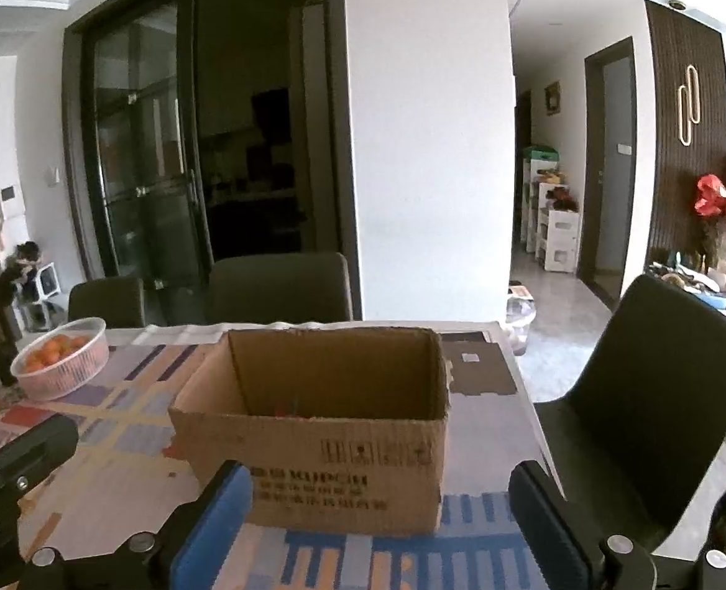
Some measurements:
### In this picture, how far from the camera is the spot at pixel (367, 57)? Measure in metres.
Relative to the camera, the spot at pixel (367, 57) sits at a depth of 1.232 metres.

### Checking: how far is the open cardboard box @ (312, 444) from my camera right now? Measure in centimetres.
From where the picture was taken, the open cardboard box @ (312, 444) is about 26.9 centimetres away.

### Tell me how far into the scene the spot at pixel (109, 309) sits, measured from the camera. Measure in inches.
The spot at pixel (109, 309) appears at a camera distance of 35.9 inches.

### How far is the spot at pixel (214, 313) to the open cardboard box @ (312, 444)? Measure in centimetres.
A string stretched from the spot at pixel (214, 313) to the open cardboard box @ (312, 444) would measure 73.4 centimetres.

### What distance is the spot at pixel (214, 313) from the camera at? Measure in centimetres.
From the viewpoint of this photo, the spot at pixel (214, 313) is 91.8 centimetres away.

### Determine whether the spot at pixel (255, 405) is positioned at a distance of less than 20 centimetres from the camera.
No

